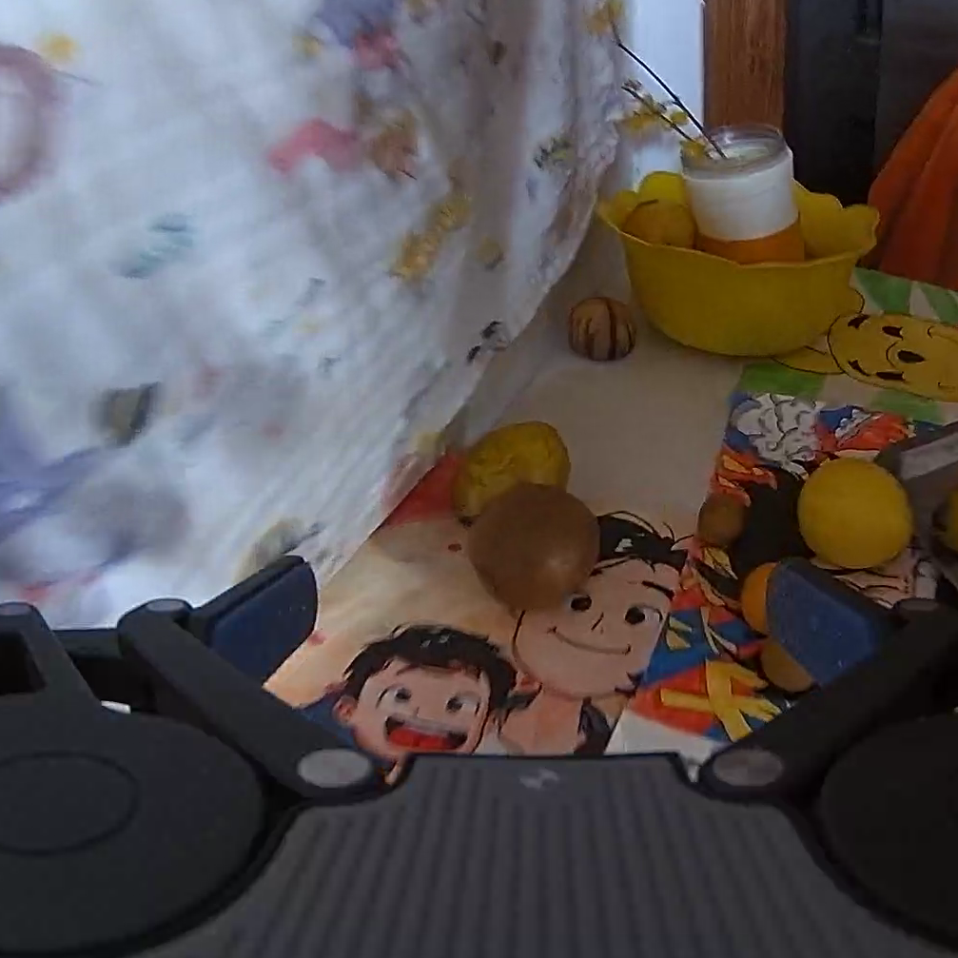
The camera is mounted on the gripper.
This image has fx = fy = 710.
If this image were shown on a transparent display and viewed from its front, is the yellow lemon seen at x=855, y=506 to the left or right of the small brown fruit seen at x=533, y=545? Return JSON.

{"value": "right"}

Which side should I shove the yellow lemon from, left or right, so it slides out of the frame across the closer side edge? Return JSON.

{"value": "left"}

